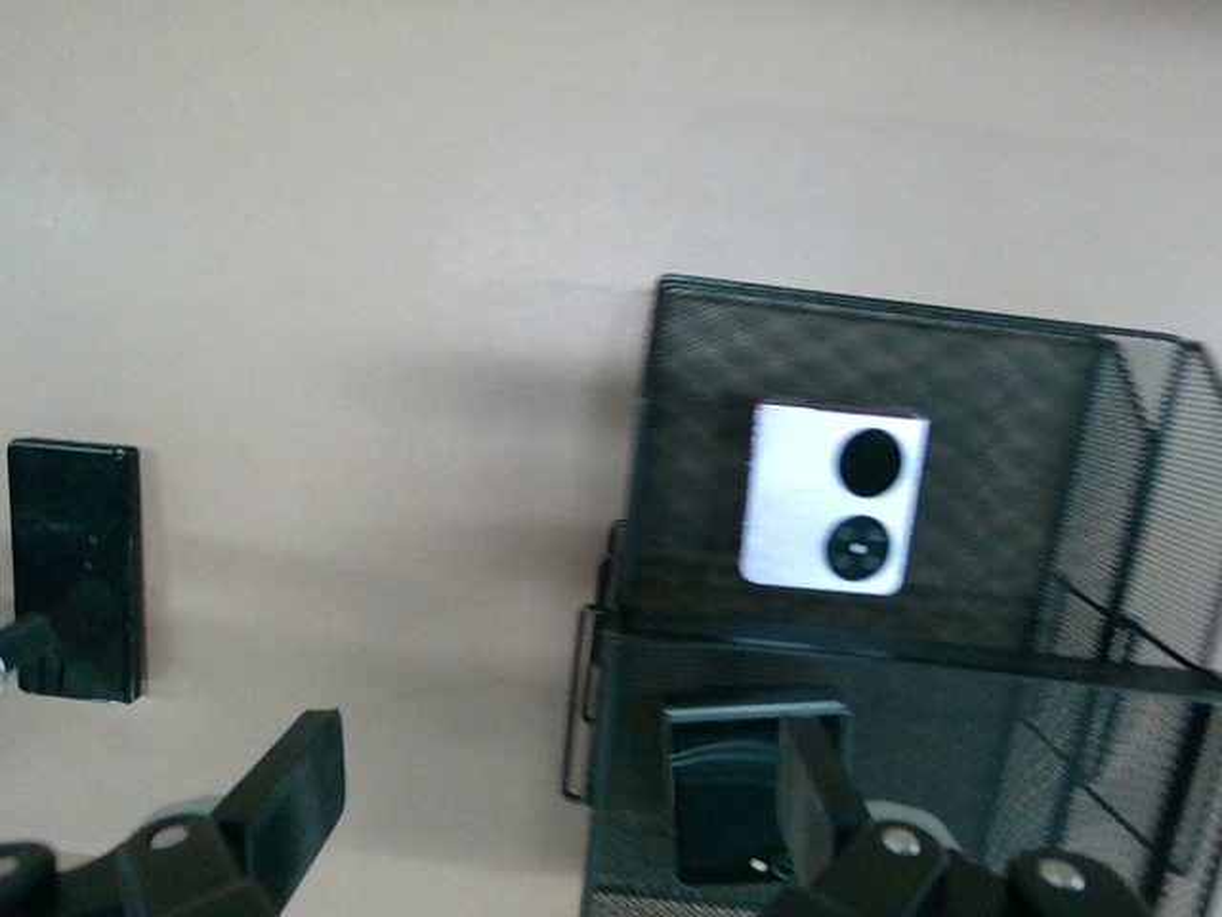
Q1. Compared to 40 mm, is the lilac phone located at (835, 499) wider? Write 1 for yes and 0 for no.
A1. 1

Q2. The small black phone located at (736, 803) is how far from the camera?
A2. The depth is 302 mm.

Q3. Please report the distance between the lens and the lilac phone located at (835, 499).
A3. It's about 334 mm away.

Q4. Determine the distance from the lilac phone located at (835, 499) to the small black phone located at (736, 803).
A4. roughly 137 mm

